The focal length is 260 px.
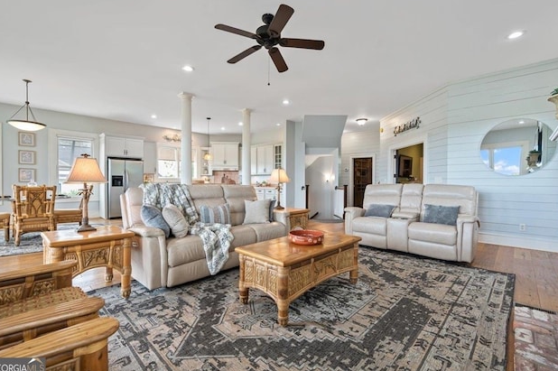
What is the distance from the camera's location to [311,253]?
7.22 ft

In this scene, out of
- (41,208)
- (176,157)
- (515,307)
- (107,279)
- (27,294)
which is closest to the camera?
(27,294)

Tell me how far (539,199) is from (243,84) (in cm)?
515

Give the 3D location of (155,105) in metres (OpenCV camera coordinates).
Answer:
(-2.82, -1.83, 5.86)

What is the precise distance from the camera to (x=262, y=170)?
340 inches

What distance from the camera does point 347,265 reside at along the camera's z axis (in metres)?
2.65

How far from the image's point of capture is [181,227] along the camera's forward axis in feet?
9.27

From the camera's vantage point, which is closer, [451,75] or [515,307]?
[515,307]

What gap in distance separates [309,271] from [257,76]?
326cm

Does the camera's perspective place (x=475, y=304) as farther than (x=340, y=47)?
No

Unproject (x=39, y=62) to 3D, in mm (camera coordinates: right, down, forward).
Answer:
(-3501, -1793, 3741)

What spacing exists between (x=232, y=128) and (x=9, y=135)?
5.32 meters

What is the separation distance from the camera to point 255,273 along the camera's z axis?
219 cm

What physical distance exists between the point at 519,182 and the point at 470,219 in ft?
5.90

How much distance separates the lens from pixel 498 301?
235 centimetres

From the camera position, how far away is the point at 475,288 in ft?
8.68

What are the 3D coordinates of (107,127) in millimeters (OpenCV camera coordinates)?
(-4805, -1621, 7207)

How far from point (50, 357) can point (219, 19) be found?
3050 millimetres

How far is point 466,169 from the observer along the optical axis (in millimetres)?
4656

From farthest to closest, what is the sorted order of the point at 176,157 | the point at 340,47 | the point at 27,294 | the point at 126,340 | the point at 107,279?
the point at 176,157 → the point at 340,47 → the point at 107,279 → the point at 126,340 → the point at 27,294

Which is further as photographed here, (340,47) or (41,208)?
(41,208)

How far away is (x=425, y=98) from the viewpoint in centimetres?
540

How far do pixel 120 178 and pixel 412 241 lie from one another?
7.20 meters
